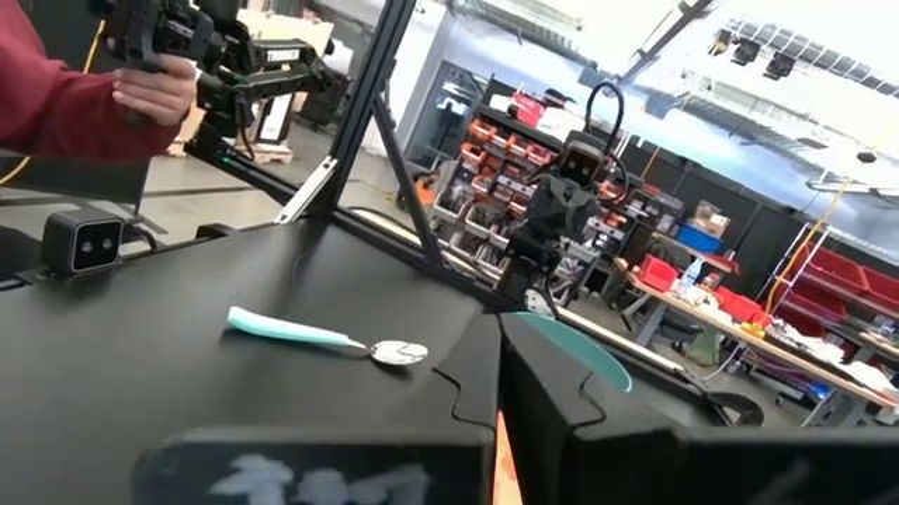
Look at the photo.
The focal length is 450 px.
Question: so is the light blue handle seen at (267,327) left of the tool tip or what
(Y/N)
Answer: Y.

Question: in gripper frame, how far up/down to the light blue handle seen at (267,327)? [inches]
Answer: 6 in down.

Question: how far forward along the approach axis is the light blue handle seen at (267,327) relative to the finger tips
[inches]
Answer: ~10 in.

